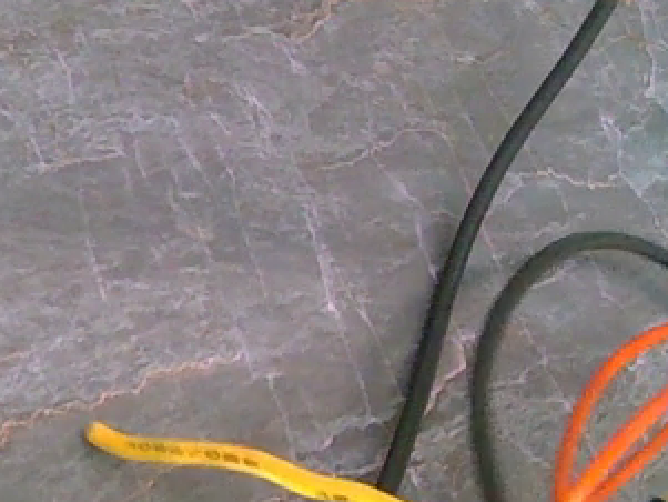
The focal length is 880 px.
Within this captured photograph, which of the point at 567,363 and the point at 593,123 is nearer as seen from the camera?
the point at 567,363

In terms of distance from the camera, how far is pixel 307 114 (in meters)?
0.145

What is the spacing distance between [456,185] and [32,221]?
0.077 metres

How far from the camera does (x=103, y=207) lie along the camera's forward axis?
0.121 m

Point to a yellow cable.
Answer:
(311, 483)

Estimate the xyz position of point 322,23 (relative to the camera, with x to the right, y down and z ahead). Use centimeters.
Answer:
(-0.2, -3.9, 15.2)

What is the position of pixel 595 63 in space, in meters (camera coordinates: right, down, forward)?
(0.053, -0.039, 0.189)

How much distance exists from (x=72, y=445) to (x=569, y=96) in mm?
121

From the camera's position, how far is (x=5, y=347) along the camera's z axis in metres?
0.109

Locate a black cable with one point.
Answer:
[473, 212]

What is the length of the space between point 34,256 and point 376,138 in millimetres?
64

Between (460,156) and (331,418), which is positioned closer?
(331,418)

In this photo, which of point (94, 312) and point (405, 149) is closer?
point (94, 312)

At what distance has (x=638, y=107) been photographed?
0.192 m

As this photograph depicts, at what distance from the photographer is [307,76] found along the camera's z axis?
5.78 inches

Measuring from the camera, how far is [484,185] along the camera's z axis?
0.159m

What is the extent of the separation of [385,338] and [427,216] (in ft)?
0.079

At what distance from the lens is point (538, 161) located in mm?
172

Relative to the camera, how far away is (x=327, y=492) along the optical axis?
0.426 ft
